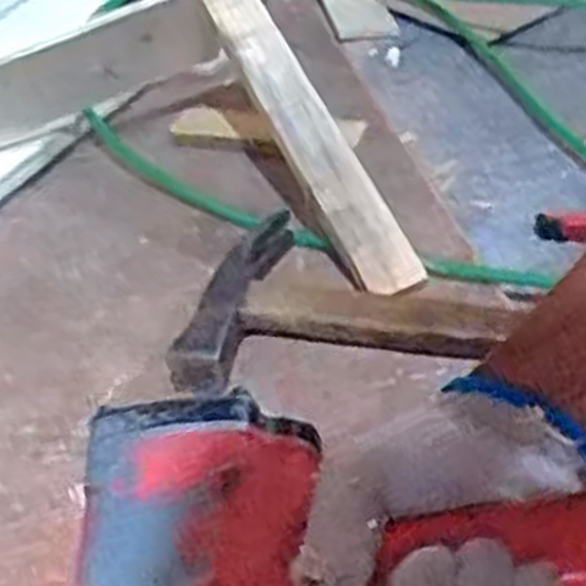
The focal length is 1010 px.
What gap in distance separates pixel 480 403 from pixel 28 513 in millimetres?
275

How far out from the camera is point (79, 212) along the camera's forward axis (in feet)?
2.535

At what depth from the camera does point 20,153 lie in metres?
0.808

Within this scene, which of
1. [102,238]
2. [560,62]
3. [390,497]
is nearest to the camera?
[390,497]

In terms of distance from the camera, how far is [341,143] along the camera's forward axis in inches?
26.88

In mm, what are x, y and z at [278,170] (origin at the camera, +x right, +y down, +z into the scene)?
(-11, -94, 778)

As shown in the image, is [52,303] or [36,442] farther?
[52,303]

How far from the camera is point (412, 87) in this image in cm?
87.3

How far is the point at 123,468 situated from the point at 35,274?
356 millimetres

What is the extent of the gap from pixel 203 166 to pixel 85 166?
95 millimetres

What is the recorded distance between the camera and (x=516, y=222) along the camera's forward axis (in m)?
0.708

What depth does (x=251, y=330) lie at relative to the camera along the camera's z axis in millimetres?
615

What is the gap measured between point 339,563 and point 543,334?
0.127 metres

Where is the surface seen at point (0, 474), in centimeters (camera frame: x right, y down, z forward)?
(-16.2, 10.1, 58.3)

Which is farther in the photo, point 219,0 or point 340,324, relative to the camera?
point 219,0

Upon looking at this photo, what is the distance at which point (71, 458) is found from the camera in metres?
0.583

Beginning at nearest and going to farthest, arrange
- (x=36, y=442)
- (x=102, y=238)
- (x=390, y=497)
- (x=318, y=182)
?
1. (x=390, y=497)
2. (x=36, y=442)
3. (x=318, y=182)
4. (x=102, y=238)

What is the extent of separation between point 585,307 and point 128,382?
315 mm

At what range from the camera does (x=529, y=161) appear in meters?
0.758

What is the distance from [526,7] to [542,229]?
1.108 ft

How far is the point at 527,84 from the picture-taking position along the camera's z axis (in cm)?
84.9

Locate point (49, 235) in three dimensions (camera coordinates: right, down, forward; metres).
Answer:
(-0.177, -0.043, 0.756)

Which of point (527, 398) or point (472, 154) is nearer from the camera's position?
point (527, 398)
